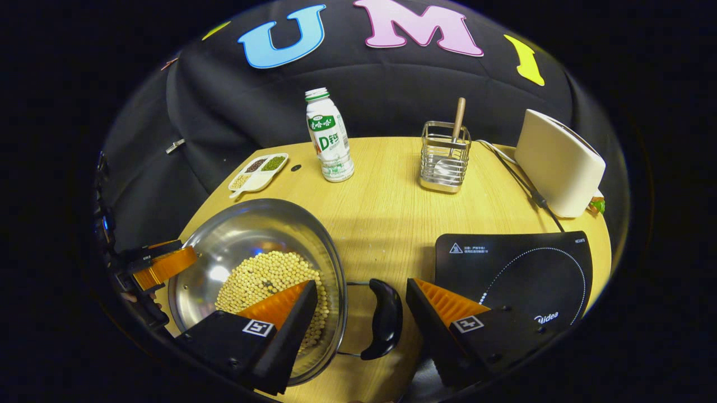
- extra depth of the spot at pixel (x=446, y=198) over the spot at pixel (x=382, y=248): 4.3 cm
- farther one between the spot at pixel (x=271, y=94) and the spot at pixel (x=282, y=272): the spot at pixel (x=271, y=94)
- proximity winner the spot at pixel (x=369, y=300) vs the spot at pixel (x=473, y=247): the spot at pixel (x=473, y=247)
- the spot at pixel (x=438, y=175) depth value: 27.3 cm
